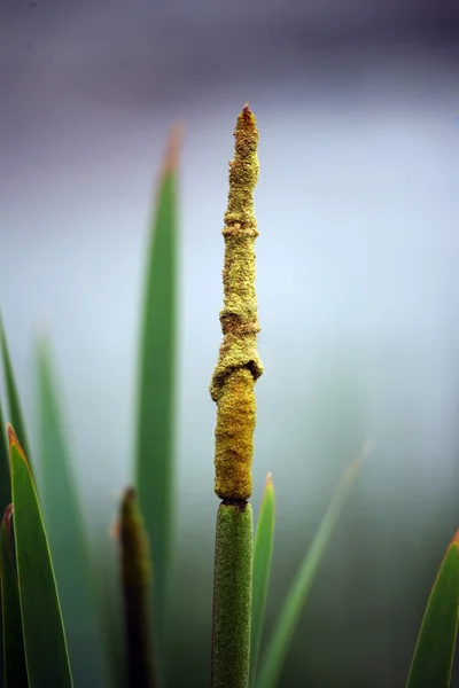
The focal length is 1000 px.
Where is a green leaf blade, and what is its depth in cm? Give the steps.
Pixel: (157, 388)
Edges: (157, 649), (176, 131)
Size in pixels = √((176 − 157)² + (649 − 131)²) = 518 px
True size ≈ 19.0 cm
Distance = focal length × true size / size in pixels = 1000 × 19.0 / 518 = 36.7 cm
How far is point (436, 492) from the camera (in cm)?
46.2
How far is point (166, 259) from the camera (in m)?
0.363
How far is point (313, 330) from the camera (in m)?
0.471
